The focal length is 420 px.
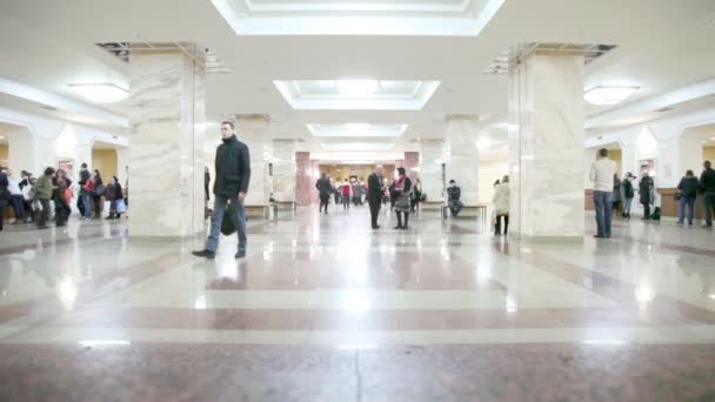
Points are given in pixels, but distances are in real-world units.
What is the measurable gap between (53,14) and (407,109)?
35.2 feet

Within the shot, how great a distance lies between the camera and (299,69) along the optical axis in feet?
31.8

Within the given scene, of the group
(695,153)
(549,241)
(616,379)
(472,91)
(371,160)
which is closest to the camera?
(616,379)

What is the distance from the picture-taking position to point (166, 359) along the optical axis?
235cm

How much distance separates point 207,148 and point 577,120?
81.7 feet

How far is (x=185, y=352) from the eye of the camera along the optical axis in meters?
2.46

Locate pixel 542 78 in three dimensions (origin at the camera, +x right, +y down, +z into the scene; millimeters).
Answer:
(3617, -2400, 8164)

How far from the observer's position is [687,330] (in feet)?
9.41

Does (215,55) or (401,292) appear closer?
(401,292)

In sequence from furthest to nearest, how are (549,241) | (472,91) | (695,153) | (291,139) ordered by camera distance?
(291,139) → (695,153) → (472,91) → (549,241)

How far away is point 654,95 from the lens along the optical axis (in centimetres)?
1355

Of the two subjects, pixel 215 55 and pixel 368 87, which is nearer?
pixel 215 55

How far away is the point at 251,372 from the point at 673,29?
8.80 meters

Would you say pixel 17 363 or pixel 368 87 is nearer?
pixel 17 363

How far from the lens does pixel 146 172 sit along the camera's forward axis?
807 centimetres

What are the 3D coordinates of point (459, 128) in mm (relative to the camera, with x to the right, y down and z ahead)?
(3942, -2803, 16203)

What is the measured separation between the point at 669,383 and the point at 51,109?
57.1 ft

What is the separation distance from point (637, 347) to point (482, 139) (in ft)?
76.1

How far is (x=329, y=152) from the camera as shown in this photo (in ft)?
106

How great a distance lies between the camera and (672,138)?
15.5 m

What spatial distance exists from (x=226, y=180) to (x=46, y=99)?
437 inches

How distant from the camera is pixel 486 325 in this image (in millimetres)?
3002

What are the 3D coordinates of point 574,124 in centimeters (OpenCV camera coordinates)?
(425, -151, 819)
